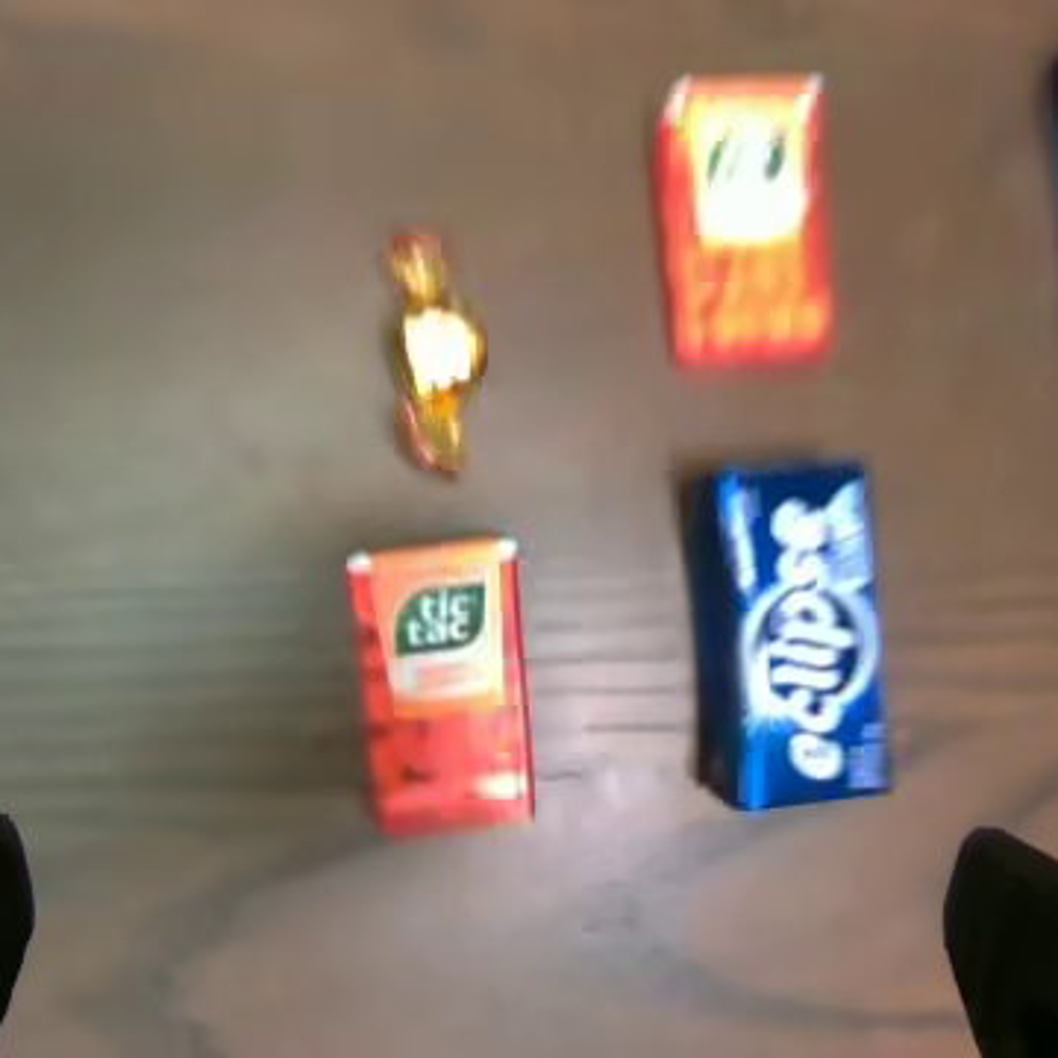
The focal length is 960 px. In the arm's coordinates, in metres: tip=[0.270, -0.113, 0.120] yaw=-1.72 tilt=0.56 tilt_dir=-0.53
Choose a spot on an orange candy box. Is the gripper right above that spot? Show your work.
Orange candy box: at (439, 683)
Going straight down, the gripper lands at: (383, 719)
Offset right in the picture ~ 0.013 m
Offset up in the picture ~ 0.009 m
Picture right, in the arm's axes = (cos(yaw), sin(yaw)) = (cos(-1.72), sin(-1.72)) = (-0.149, -0.989)
Picture up, in the arm's axes = (-sin(yaw), cos(yaw)) = (0.989, -0.149)
Move = offset right * picture right + offset up * picture up = 0.013 * (-0.149, -0.989) + 0.009 * (0.989, -0.149) = (0.007, -0.014) m
Goal = tip + move = (0.270, -0.113) + (0.007, -0.014) = (0.277, -0.127) m
Distance to move = sqrt(0.007**2 + (-0.014)**2) = 0.016 m
Lined up (within 0.02 m)? 0.016 < 0.02, so yes
